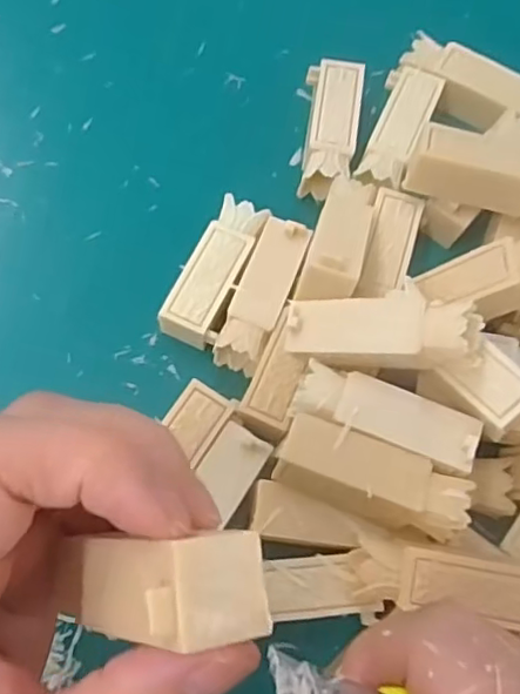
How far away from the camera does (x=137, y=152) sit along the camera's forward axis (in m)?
0.31

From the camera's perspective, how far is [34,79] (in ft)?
1.03

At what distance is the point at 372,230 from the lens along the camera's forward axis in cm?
28.0

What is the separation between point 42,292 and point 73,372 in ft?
0.13

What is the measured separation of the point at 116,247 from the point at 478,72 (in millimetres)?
177

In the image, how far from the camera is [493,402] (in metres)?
0.23

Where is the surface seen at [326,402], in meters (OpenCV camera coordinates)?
(0.022, 0.019, 0.235)

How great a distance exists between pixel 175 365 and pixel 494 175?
0.14 meters

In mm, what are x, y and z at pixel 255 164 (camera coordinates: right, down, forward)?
(-3, -82, 311)

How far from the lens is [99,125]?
0.31 metres

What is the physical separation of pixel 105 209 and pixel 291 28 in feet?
0.43

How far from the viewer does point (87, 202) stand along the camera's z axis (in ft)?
0.97

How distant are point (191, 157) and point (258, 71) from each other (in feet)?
0.19

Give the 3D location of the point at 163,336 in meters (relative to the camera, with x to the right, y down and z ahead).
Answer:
(-0.040, -0.004, 0.275)

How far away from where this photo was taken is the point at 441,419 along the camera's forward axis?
9.32 inches

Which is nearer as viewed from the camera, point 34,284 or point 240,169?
point 34,284

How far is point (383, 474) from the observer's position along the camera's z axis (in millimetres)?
225

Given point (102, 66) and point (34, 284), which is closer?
point (34, 284)

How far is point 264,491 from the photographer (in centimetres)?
23.7

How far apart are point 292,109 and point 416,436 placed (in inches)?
6.69
